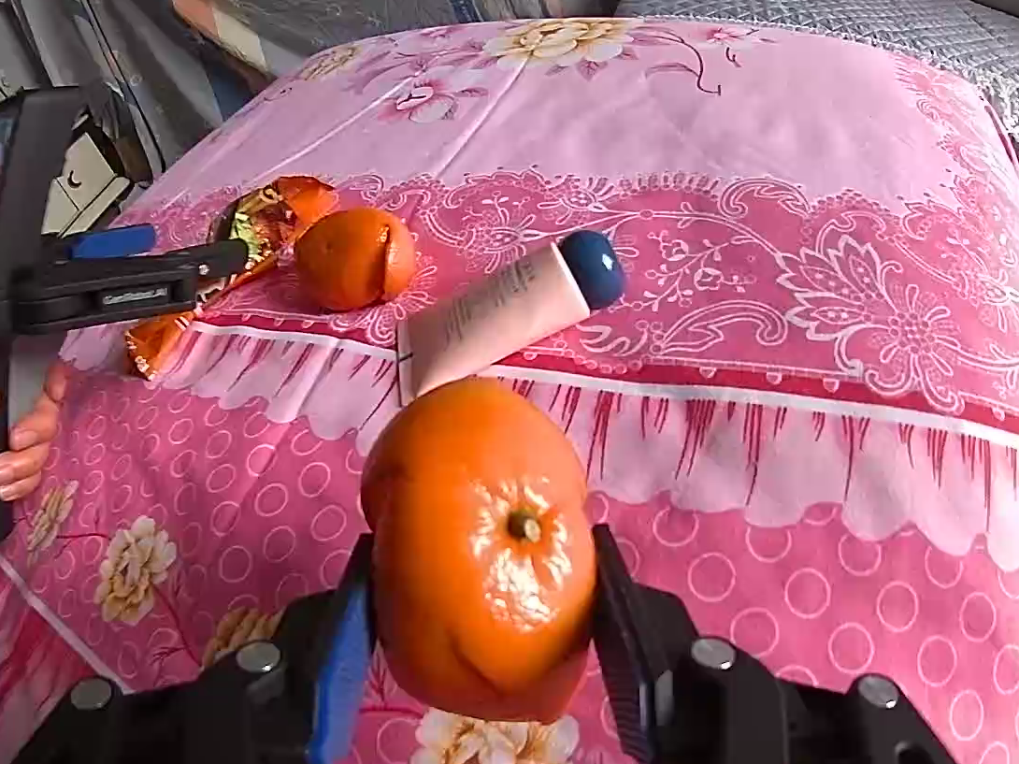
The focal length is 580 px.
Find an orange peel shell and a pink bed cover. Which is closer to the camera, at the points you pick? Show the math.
Orange peel shell: pixel (483, 545), depth ≈ 9.3 cm
Pink bed cover: pixel (810, 293), depth ≈ 19.9 cm
Depths: 9.3 < 19.9
Closer to the camera: orange peel shell
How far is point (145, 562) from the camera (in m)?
0.210
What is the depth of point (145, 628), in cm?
18.8
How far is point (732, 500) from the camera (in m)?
0.165
